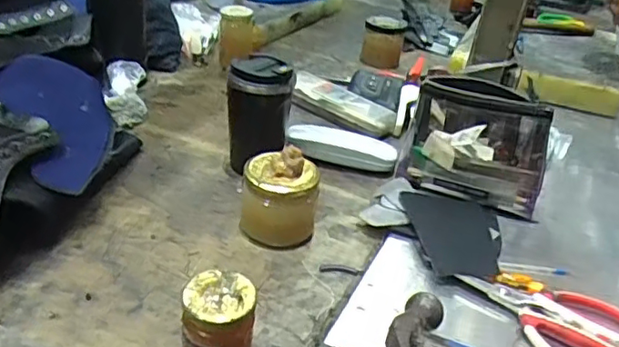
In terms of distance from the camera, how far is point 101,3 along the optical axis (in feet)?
2.967

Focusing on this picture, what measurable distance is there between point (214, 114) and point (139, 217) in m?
0.279

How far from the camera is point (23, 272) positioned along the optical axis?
1.877 ft

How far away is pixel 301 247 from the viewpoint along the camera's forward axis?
2.174 ft

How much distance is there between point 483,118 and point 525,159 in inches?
3.93

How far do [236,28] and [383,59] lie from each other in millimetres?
318

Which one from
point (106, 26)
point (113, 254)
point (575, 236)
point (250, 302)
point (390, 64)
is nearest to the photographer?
point (250, 302)

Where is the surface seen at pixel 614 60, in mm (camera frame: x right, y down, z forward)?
(644, -239, 1233)

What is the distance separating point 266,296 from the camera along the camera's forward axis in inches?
23.06

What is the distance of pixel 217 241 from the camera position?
653mm

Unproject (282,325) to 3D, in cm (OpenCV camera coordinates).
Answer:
(-2.6, 14.5, 55.6)

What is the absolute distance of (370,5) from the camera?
5.151 ft

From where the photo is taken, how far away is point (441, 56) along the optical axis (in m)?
1.330

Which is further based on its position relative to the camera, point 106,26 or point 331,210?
point 106,26

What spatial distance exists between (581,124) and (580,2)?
86.5 centimetres

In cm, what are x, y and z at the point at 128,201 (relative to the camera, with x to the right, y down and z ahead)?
(-21.5, 3.3, 69.5)

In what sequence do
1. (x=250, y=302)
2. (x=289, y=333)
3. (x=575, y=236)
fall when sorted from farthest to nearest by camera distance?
(x=575, y=236) → (x=289, y=333) → (x=250, y=302)

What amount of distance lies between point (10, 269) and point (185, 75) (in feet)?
1.781

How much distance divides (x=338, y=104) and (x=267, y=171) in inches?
13.14

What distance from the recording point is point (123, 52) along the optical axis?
3.206ft

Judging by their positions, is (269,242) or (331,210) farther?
(331,210)

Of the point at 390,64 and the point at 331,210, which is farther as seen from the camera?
the point at 390,64

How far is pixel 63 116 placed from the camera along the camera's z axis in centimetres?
70.3
